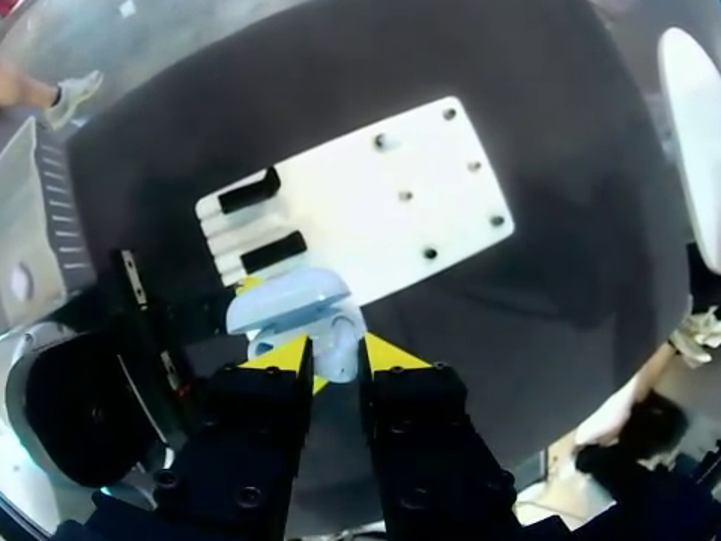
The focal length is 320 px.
The camera sees the small pale earbud seen at 335,352 at a depth of 0.13 metres.
The surface at 463,92 lies at roughly 0.29 metres from the camera.
From where the picture was taken, the surface at 271,11 is about 0.93 metres away.
The surface at 259,380 sits 0.09 metres from the camera.
Relative to the camera, the surface at 598,152 sits at a depth of 0.31 metres.
